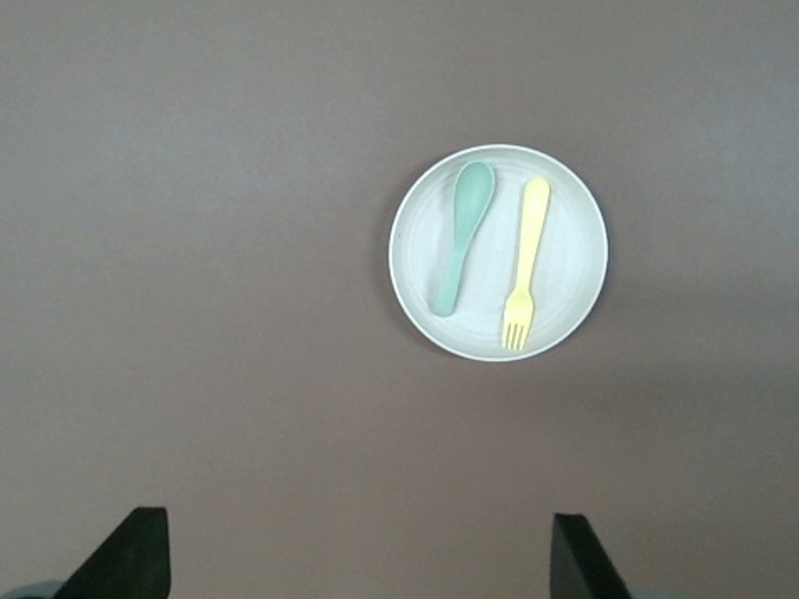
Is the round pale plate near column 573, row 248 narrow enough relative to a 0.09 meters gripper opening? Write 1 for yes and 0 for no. 0
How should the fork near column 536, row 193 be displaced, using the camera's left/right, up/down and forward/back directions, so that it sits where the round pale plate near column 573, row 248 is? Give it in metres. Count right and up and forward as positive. 0.037, -0.050, 0.012
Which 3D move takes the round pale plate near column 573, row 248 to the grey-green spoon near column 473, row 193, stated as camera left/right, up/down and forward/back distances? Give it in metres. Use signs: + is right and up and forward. -0.096, 0.049, -0.014
